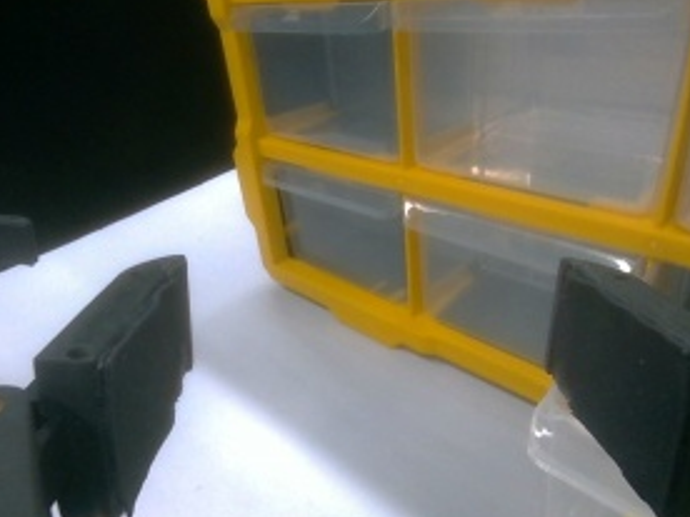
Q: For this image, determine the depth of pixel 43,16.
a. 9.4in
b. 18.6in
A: b
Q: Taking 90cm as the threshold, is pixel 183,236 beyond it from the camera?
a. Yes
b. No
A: b
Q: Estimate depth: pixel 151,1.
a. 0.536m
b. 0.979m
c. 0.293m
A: a
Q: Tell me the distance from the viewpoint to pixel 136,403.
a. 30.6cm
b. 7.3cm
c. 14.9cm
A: b
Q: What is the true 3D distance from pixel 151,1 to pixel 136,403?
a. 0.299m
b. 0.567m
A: b
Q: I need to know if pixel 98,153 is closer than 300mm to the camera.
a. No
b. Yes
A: a
